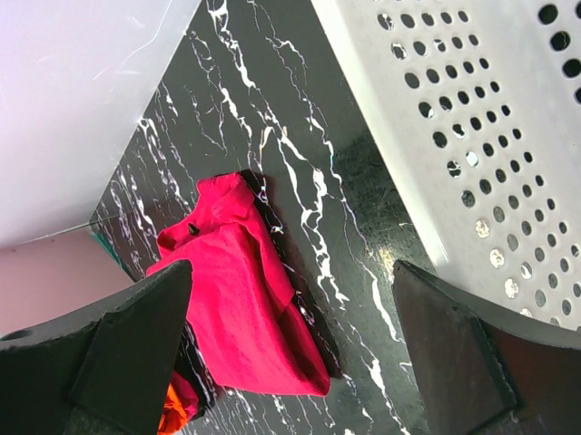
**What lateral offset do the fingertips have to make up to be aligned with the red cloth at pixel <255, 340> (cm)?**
3.4 cm to the left

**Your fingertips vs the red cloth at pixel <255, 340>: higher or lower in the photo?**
higher

